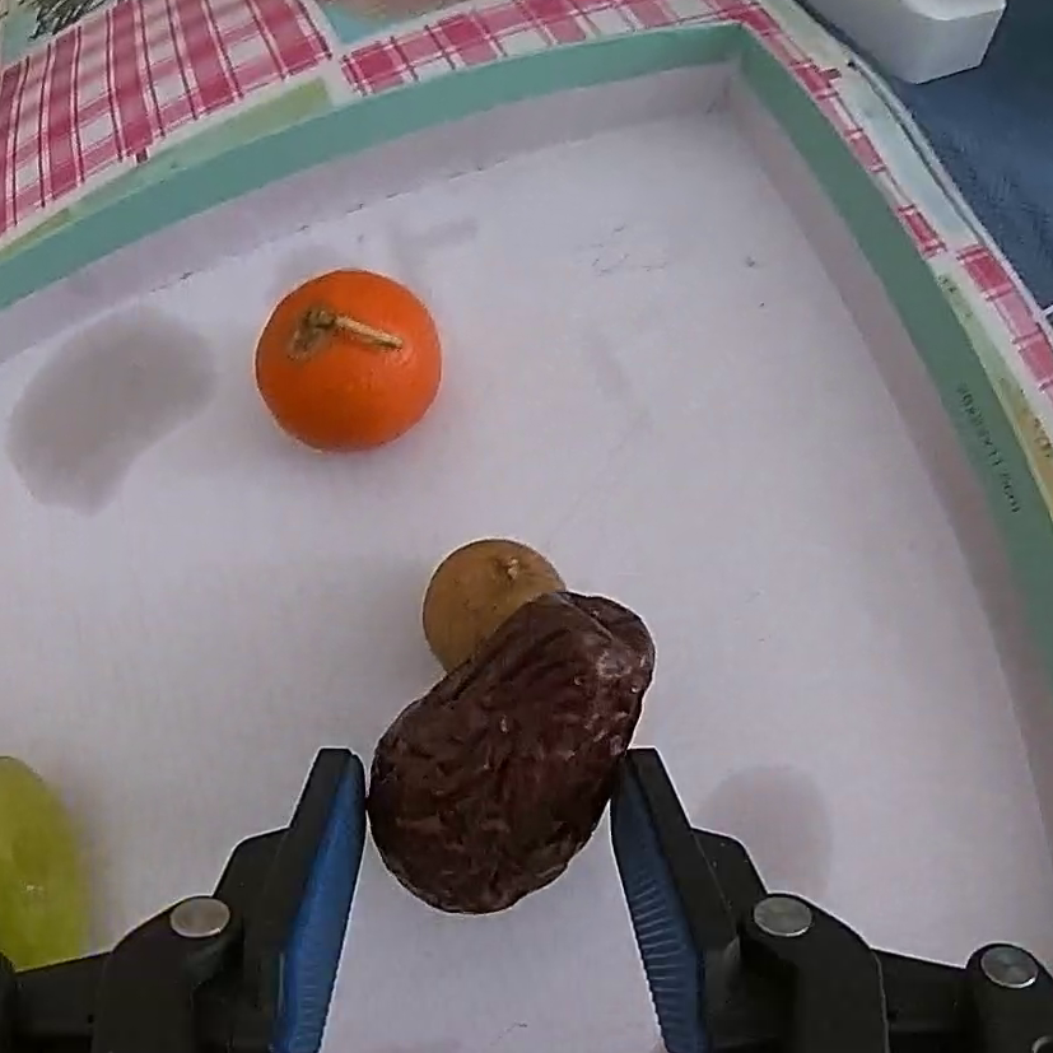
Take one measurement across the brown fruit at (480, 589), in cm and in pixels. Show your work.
True span ≈ 2.4 cm
Endpoints: (424, 632), (534, 550)
Span in the image = sqrt((534 - 424)^2 + (632 - 550)^2) = 137 px
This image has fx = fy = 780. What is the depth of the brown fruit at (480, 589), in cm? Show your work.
Depth = focal length * true span / span in the image = 780 * 2.4 / 137 = 13.7 cm
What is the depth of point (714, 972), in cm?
7.1
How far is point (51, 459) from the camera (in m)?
0.170
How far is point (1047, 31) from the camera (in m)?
0.182
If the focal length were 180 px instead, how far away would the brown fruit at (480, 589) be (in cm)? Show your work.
Depth = focal length * true span / span in the image = 180 * 2.4 / 137 = 3.2 cm
